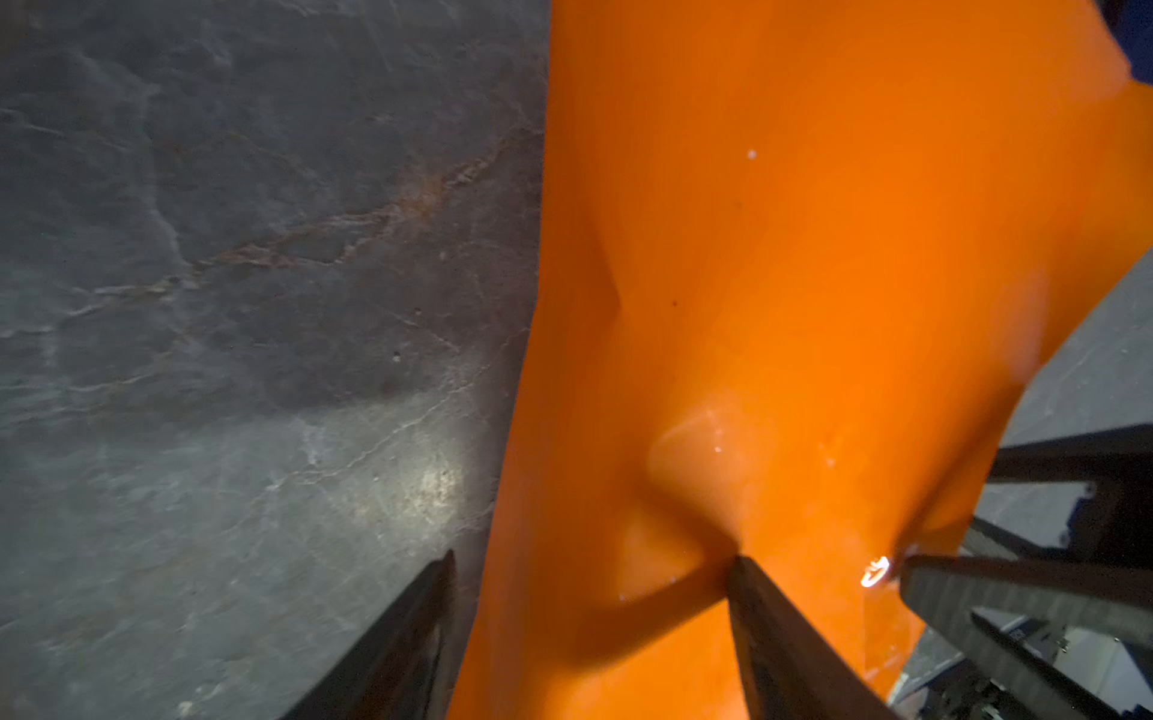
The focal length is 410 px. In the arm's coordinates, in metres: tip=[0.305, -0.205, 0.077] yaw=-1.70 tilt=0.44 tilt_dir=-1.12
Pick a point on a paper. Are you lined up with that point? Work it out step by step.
Paper: pixel (811, 249)
Going straight down, the gripper lands at: (515, 458)
Offset right in the picture: about 0.031 m
Offset up in the picture: about 0.072 m
Picture right, in the arm's axes = (cos(yaw), sin(yaw)) = (cos(-1.70), sin(-1.70)) = (-0.129, -0.992)
Picture up, in the arm's axes = (-sin(yaw), cos(yaw)) = (0.992, -0.129)
Move = offset right * picture right + offset up * picture up = 0.031 * (-0.129, -0.992) + 0.072 * (0.992, -0.129) = (0.067, -0.040) m
Goal = tip + move = (0.305, -0.205) + (0.067, -0.040) = (0.372, -0.245) m
Length of the move = sqrt(0.067^2 + (-0.040)^2) = 0.078 m
Lined up (within 0.02 m)? 0.078 >= 0.02, so no
